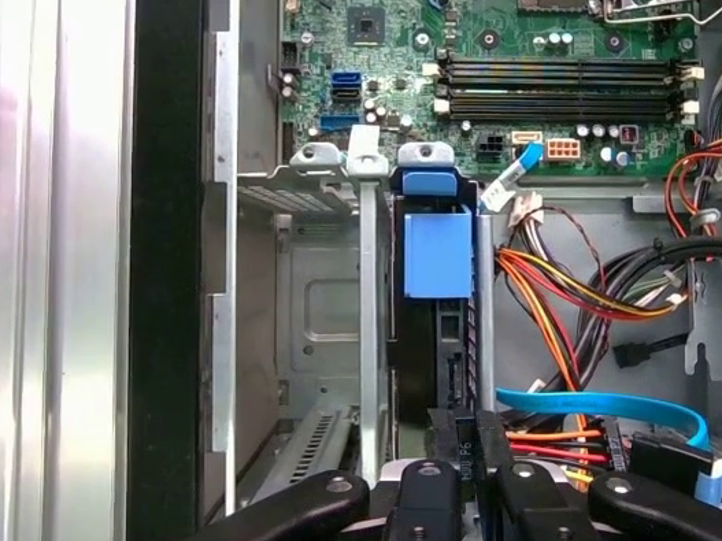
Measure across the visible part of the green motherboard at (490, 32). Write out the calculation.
Actual size ≈ 24.2 cm
Edge pixels: (282, 32), (693, 32)
Size in the image = 693 − 282 = 411 px
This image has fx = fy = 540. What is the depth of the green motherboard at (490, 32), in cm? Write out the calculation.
Depth = focal length × actual size ÷ size in the image = 540 × 24.2 ÷ 411 = 31.8 cm
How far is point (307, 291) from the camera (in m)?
0.317
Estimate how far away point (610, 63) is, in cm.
31.3
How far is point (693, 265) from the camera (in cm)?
27.0
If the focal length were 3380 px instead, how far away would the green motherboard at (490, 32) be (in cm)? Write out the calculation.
Depth = focal length × actual size ÷ size in the image = 3380 × 24.2 ÷ 411 = 199.0 cm
